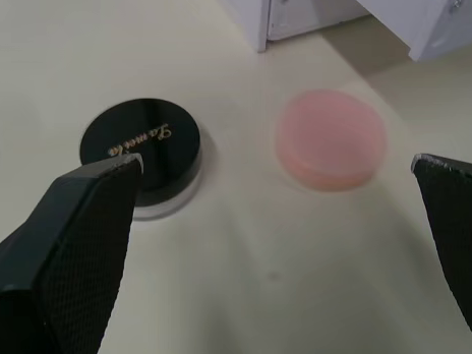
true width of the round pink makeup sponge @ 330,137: 59 mm
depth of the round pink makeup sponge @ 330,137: 212 mm
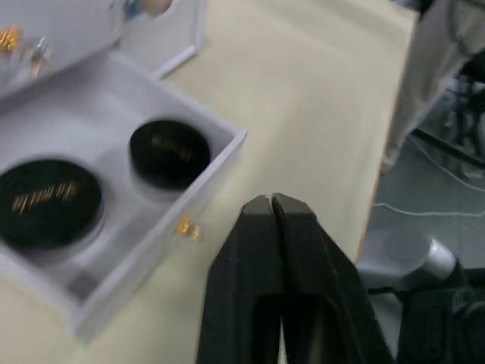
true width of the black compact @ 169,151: 50 mm
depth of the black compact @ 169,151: 190 mm
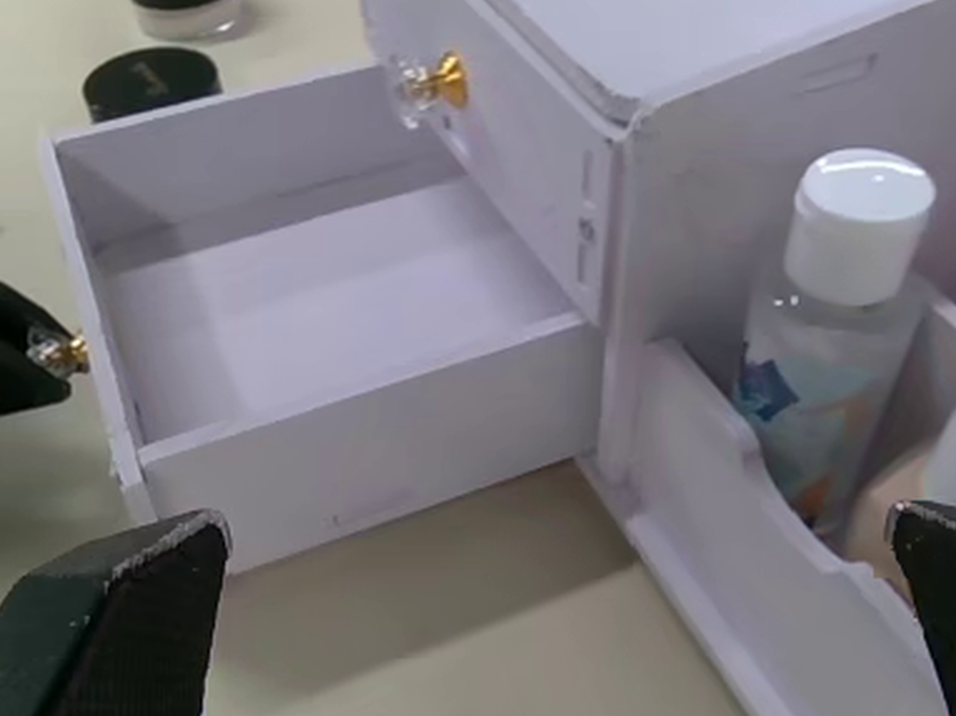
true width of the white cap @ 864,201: 21 mm
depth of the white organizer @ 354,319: 302 mm
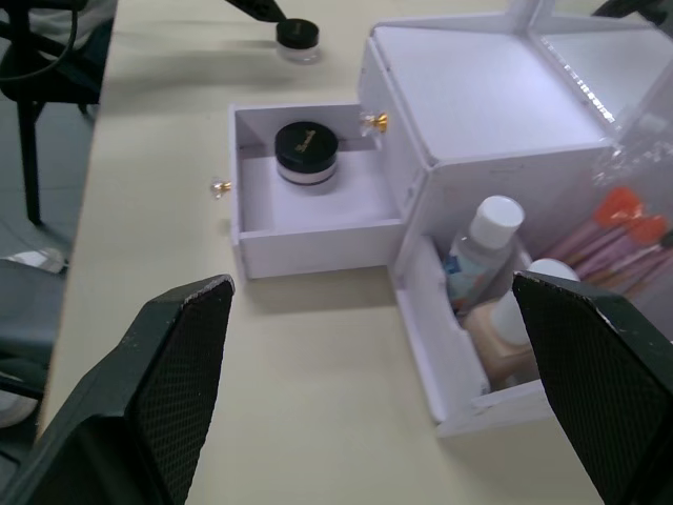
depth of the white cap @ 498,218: 214 mm
